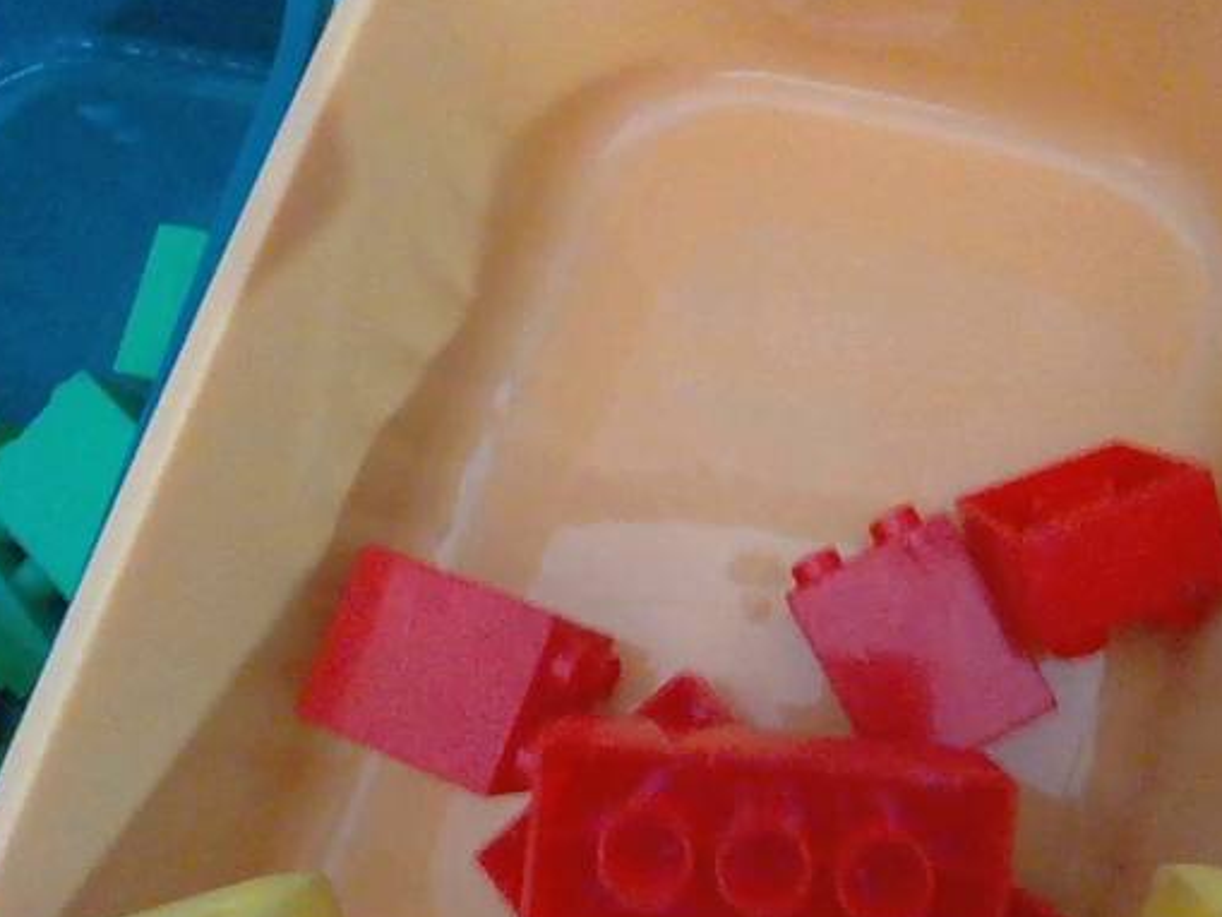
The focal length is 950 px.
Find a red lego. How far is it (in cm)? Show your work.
Location: (1105, 538)
Opposite edges: (993, 588), (1221, 512)
Span in the image = √((1221 − 993)² + (588 − 512)²) = 240 px
Actual span ≈ 3.5 cm
Depth = focal length × actual span / span in the image = 950 × 3.5 / 240 = 13.9 cm
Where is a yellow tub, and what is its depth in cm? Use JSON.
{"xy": [620, 286], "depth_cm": 19.5}
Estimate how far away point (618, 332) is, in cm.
19.3
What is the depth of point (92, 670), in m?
0.132
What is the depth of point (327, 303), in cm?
15.4
